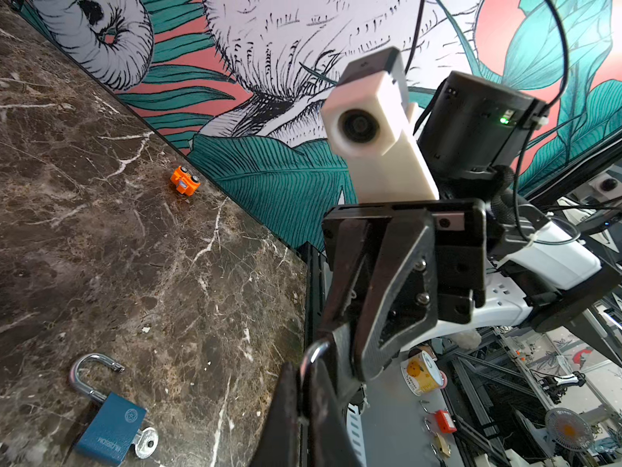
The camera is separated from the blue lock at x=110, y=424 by 8.0 inches.
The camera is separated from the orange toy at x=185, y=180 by 16.9 inches.
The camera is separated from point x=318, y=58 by 19.4 inches.
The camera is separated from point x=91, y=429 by 7.6 inches.
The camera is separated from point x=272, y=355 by 15.1 inches.
